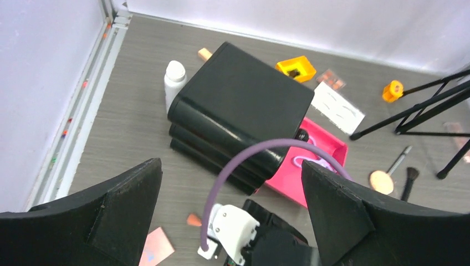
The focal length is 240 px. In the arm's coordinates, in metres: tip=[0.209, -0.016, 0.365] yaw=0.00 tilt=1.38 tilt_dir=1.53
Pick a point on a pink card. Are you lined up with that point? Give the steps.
Pink card: pixel (159, 249)
Going straight down, the gripper lands at: (194, 231)
Gap right in the picture ≈ -0.060 m
Gap up in the picture ≈ -0.032 m
Picture right, in the arm's axes = (cos(yaw), sin(yaw)) = (cos(0.00), sin(0.00)) = (1.000, 0.000)
Picture up, in the arm's axes = (-sin(yaw), cos(yaw)) = (0.000, 1.000)
Move = gap right × picture right + gap up × picture up = -0.060 × (1.000, 0.000) + (-0.032) × (0.000, 1.000) = (-0.060, -0.032) m
Goal = tip + move = (0.209, -0.016) + (-0.060, -0.032) = (0.149, -0.048) m
Distance to move = √((-0.060)² + (-0.032)²) = 0.068 m
Lined up (within 0.02 m)? 0.068 ≥ 0.02, so no
